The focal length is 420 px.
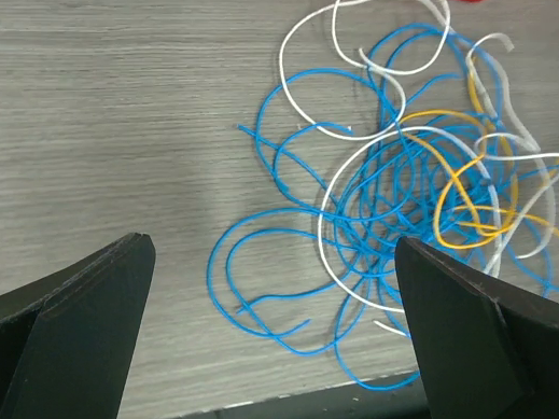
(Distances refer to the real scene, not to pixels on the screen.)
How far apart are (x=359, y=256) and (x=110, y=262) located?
0.194 metres

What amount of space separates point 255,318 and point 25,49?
0.202 metres

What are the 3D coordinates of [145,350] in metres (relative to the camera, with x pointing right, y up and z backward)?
(-0.079, -0.084, -0.254)

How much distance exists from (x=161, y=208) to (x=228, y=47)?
0.105 meters

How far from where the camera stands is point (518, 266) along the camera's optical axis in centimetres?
31.6

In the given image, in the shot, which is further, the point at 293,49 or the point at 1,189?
the point at 293,49

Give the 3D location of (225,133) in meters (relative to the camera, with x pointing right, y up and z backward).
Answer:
(-0.033, 0.047, -0.257)

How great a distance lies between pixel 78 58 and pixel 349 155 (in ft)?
0.566

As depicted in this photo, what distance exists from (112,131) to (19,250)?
8.3 cm

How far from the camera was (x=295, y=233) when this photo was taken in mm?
271

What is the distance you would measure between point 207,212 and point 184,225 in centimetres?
1.5

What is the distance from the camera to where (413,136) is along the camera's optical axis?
278mm

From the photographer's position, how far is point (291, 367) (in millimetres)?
277

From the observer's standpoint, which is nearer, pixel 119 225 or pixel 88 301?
pixel 88 301

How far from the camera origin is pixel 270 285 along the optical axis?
27.0cm

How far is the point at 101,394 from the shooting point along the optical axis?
0.359ft

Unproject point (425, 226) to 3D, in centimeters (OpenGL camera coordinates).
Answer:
(9.9, -1.2, -28.5)

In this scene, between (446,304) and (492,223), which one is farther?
(492,223)

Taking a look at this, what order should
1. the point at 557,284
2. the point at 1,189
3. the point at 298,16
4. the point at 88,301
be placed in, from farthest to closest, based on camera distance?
the point at 557,284
the point at 298,16
the point at 1,189
the point at 88,301

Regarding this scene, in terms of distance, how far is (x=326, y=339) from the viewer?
282mm

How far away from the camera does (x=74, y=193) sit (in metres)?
0.239

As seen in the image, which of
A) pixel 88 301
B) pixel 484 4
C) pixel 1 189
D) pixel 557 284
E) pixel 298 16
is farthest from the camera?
pixel 557 284

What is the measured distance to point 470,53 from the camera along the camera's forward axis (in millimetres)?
294
